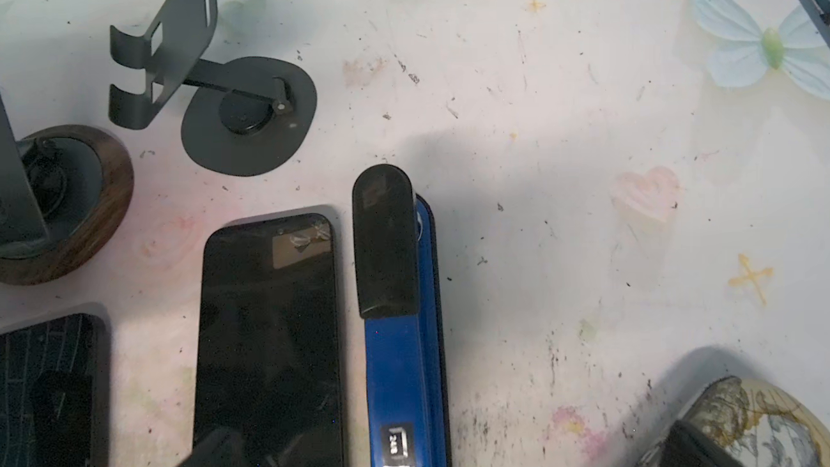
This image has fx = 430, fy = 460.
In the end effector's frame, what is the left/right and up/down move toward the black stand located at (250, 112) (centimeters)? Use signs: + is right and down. -12.0, -1.1
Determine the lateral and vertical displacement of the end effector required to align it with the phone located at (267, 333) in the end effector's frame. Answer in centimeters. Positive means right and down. -9.0, 7.0
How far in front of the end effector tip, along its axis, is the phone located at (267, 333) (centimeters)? 10.9
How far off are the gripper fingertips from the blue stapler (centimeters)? 10.8
